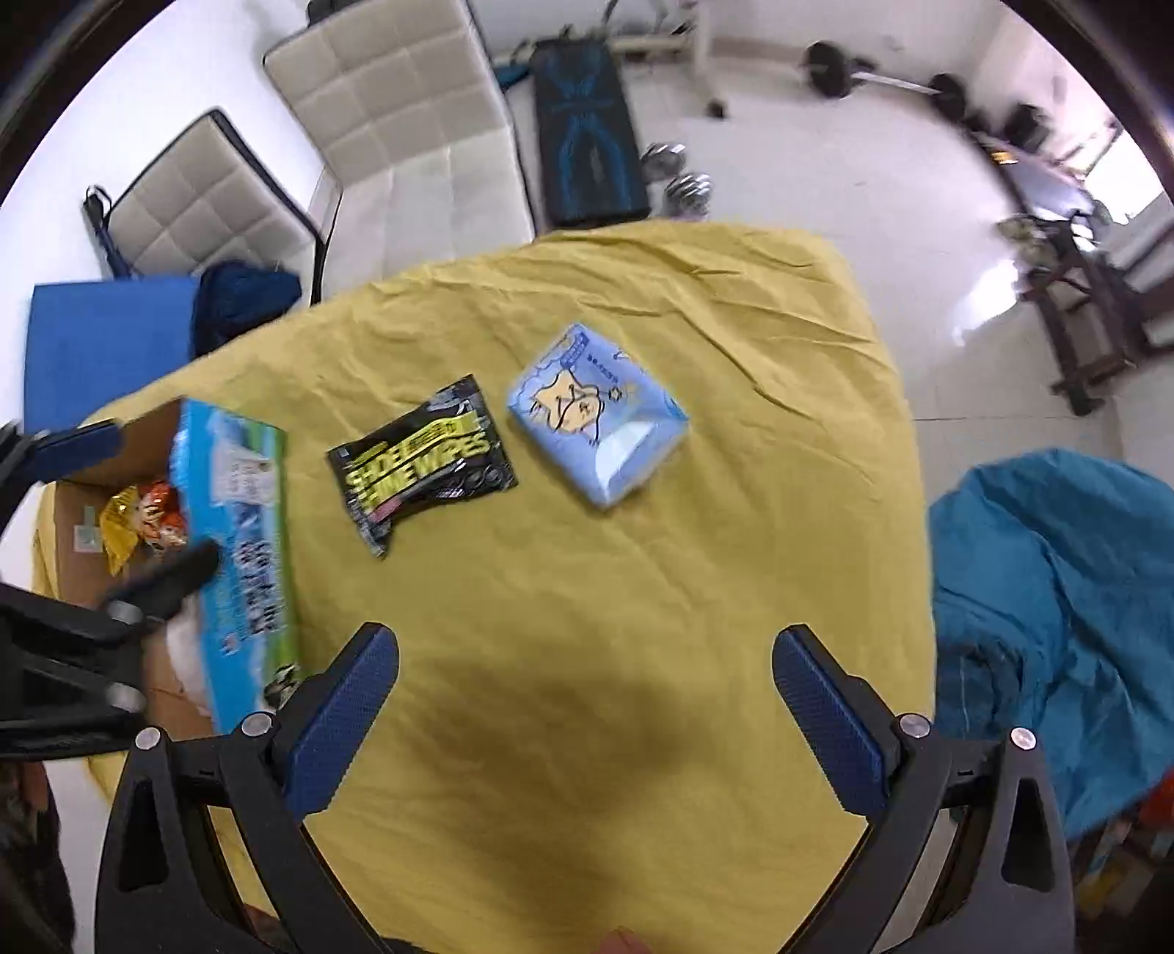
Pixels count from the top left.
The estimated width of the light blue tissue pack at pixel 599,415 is 9.8 cm.
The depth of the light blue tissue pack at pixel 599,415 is 25.9 cm.
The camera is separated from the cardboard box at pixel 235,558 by 24.6 cm.
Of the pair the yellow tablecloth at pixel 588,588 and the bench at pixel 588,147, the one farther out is the bench.
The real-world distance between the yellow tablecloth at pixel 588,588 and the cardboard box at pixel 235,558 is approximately 24.9 cm.
